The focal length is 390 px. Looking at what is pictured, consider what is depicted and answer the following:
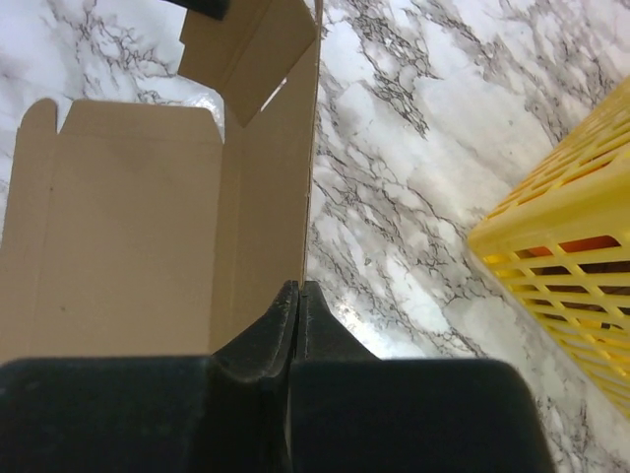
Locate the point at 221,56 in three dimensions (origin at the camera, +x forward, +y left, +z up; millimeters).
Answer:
(258, 64, 122)

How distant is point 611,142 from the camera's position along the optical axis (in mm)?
189

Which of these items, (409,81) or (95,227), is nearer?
(95,227)

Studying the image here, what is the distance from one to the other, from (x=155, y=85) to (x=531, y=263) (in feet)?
1.02

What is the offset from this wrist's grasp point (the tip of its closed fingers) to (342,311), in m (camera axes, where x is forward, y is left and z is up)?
(0.159, -0.025, -0.039)

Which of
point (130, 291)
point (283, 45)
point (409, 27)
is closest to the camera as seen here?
point (283, 45)

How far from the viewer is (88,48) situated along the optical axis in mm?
314

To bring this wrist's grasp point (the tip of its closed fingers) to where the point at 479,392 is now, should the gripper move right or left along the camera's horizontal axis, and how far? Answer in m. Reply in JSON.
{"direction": "right", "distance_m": 0.020}

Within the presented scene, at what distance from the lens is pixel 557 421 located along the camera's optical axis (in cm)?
31.3

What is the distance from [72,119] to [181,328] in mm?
188

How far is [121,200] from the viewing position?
30.2 centimetres

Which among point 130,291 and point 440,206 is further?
point 440,206

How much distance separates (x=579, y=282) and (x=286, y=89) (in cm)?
19.2

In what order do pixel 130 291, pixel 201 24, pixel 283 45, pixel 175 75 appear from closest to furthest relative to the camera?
pixel 283 45 < pixel 201 24 < pixel 130 291 < pixel 175 75

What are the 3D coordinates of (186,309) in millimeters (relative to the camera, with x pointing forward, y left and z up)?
(297, 101, -55)

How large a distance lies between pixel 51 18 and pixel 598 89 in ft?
1.58

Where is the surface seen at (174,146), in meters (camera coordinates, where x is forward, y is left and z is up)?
(0.311, 0.115, 0.074)

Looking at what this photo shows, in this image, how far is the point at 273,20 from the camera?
0.649ft

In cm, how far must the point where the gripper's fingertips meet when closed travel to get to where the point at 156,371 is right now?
11.6

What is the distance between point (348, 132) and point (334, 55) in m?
0.07

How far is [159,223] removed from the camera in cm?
30.3

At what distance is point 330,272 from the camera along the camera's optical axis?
1.019 feet

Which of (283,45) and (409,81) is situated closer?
(283,45)

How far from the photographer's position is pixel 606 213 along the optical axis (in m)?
0.16

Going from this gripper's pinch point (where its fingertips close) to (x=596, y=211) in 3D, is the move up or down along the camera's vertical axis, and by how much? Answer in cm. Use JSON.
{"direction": "up", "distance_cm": 3.1}

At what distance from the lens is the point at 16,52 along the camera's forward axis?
12.14 inches
